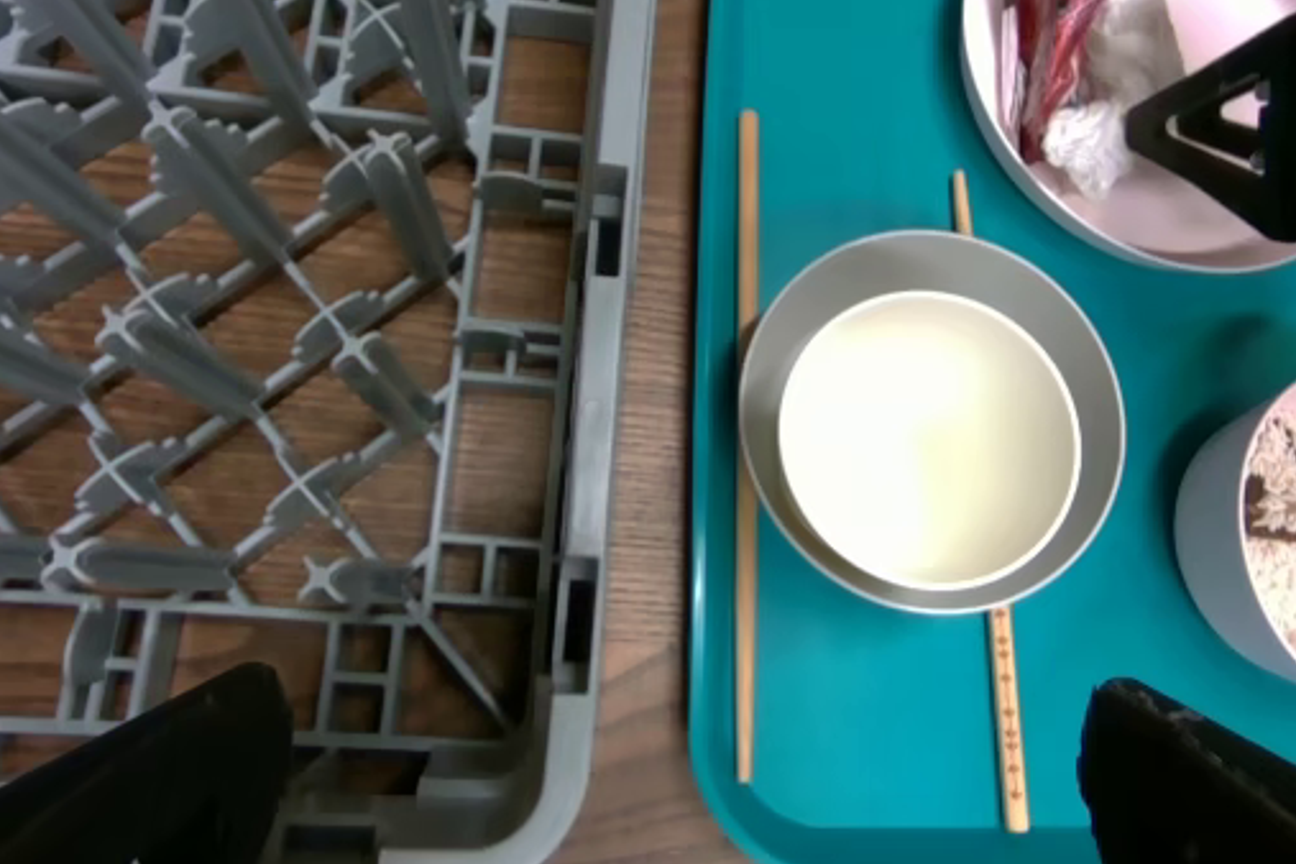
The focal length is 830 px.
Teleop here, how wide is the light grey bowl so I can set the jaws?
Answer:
About 11.8 cm.
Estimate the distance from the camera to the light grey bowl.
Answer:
About 26.2 cm.
